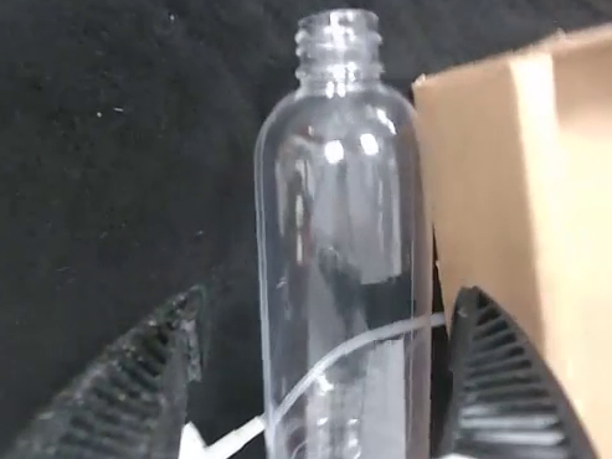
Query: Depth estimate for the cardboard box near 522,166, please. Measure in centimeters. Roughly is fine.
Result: 11 centimeters
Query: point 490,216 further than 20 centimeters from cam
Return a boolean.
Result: false
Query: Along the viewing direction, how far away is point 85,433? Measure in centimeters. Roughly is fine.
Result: 11 centimeters
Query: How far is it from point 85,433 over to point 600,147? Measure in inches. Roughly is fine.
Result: 6 inches
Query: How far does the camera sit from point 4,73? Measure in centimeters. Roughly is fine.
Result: 14 centimeters
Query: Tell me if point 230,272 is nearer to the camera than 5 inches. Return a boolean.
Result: false
